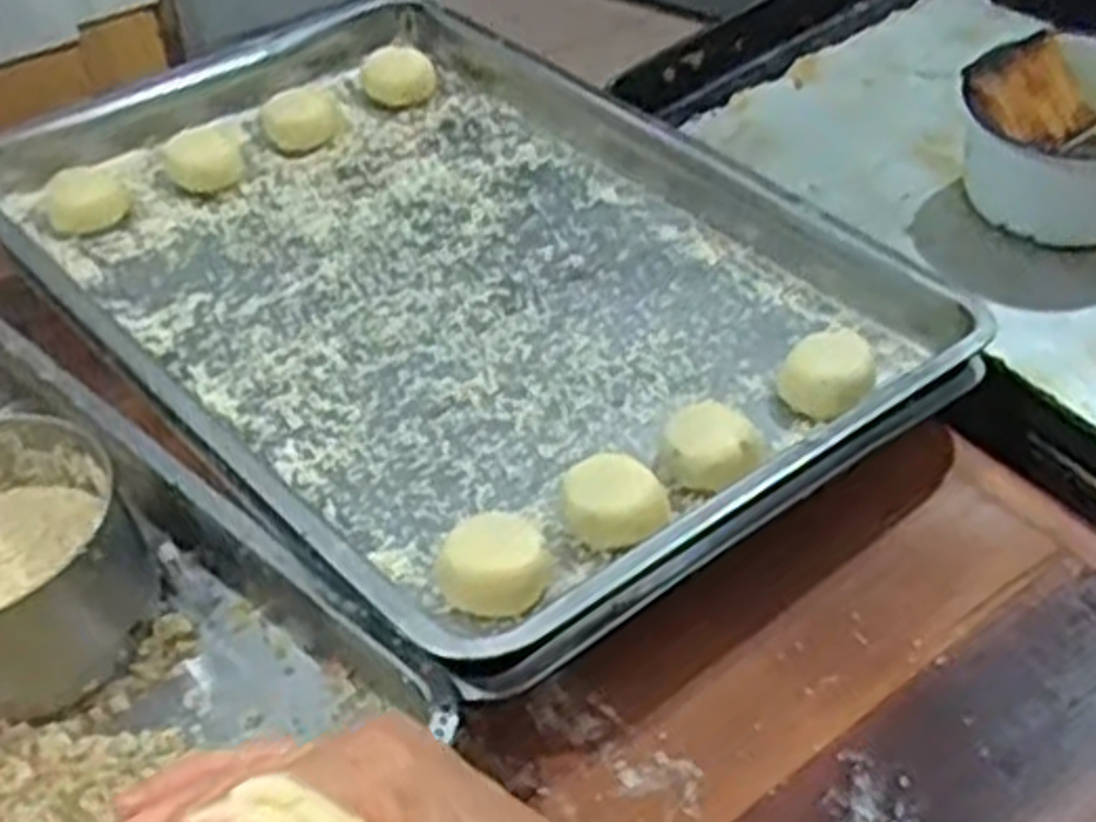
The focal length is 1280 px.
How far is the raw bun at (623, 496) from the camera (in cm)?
65.6
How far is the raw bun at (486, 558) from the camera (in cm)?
62.5
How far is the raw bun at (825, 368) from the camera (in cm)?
73.0
